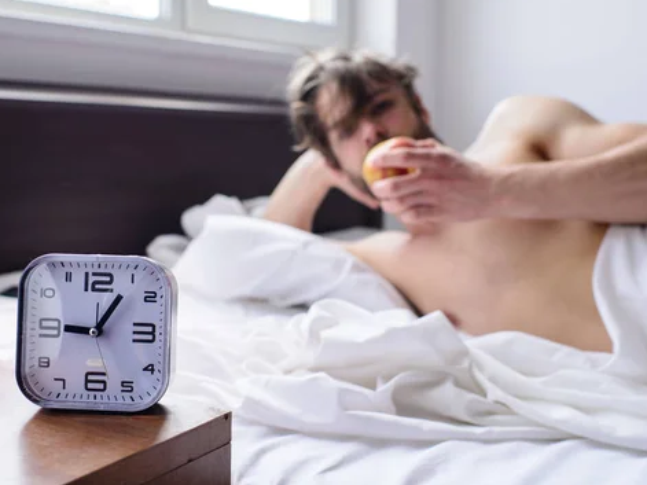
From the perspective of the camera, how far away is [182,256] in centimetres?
145

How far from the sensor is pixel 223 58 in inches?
72.5

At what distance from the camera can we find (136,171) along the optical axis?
157cm

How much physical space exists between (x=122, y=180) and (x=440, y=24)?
1.22 metres

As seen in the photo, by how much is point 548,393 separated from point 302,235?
0.64 metres

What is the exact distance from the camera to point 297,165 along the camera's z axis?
1.68 metres

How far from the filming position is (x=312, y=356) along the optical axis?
2.82 feet

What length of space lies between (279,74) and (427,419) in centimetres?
141

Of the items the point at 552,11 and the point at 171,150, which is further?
the point at 552,11

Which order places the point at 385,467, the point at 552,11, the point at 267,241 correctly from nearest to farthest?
the point at 385,467
the point at 267,241
the point at 552,11

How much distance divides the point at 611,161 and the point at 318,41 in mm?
1288

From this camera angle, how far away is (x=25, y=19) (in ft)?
4.73

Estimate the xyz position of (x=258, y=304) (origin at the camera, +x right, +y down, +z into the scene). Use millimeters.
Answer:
(-110, 105, 1322)

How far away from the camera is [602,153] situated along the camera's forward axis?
1.20 meters

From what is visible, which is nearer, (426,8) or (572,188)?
(572,188)

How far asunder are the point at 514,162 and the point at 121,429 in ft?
2.99

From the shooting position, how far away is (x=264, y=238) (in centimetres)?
136

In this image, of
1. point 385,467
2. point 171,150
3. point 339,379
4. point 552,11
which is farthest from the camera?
point 552,11

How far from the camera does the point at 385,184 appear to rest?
115cm

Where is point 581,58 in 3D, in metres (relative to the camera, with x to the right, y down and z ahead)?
(0.68, -0.48, 2.06)

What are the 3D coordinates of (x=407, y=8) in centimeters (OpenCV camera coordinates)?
(24, -67, 224)

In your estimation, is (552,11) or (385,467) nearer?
(385,467)

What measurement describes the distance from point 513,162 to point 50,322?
0.88 m
